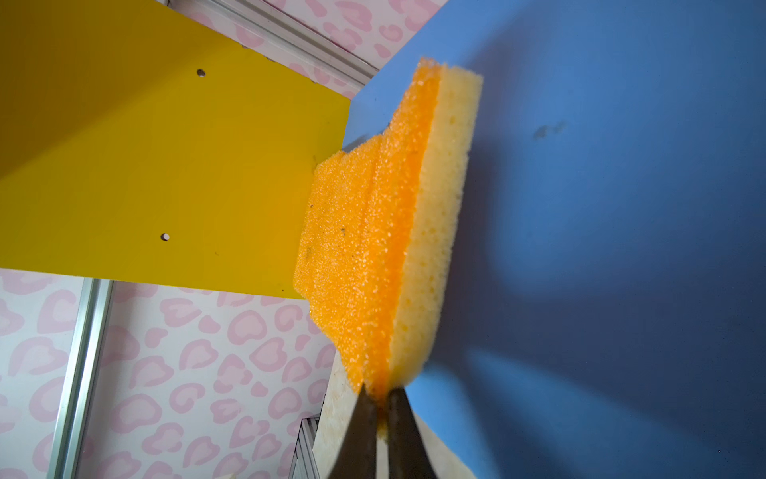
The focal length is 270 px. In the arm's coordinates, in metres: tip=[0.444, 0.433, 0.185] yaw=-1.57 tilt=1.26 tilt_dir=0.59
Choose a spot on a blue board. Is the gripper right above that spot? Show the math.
Blue board: at (622, 208)
Where the gripper would land: (437, 391)
Offset right in the image: about 0.074 m
Offset up in the image: about 0.039 m
Image right, in the arm's axes = (cos(yaw), sin(yaw)) = (cos(-1.57), sin(-1.57)) = (0.001, -1.000)
Image up, in the arm's axes = (-sin(yaw), cos(yaw)) = (1.000, 0.001)
Move = offset right * image right + offset up * image up = 0.074 * (0.001, -1.000) + 0.039 * (1.000, 0.001) = (0.039, -0.074) m
Goal = tip + move = (0.444, 0.433) + (0.039, -0.074) = (0.483, 0.359) m
Length of the move = sqrt(0.039^2 + (-0.074)^2) = 0.084 m
Lined up (within 0.02 m)? 0.084 >= 0.02, so no
